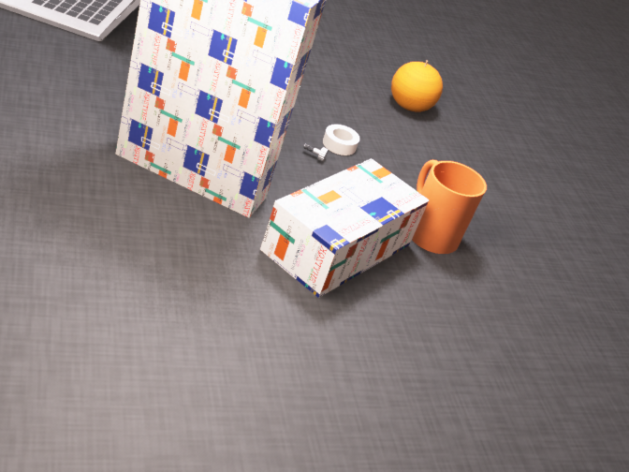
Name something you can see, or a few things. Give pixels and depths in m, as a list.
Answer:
- mug (446, 204): 1.147 m
- box (343, 226): 1.049 m

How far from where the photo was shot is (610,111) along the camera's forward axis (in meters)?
1.696

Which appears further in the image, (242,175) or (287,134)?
(287,134)

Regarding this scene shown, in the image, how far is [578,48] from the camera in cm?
190.2

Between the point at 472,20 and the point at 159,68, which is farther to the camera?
the point at 472,20

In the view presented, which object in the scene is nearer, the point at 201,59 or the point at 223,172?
the point at 201,59

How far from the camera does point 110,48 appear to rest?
4.509ft

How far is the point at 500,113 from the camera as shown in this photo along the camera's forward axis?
5.132 feet

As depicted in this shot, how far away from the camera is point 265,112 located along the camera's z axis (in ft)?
3.449

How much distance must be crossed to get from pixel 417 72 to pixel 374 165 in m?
0.323

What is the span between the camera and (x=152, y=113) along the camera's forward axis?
111.2 centimetres

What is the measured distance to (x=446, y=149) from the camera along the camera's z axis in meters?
1.416

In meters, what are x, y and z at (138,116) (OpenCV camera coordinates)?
(-0.223, -0.151, 1.122)

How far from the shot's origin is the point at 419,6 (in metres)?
1.844

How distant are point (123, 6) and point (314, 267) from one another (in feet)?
2.204

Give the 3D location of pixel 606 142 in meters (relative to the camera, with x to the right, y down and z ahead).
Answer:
(0.516, -0.165, 1.589)

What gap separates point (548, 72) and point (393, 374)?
3.195 feet

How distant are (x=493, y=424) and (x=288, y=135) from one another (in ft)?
1.792
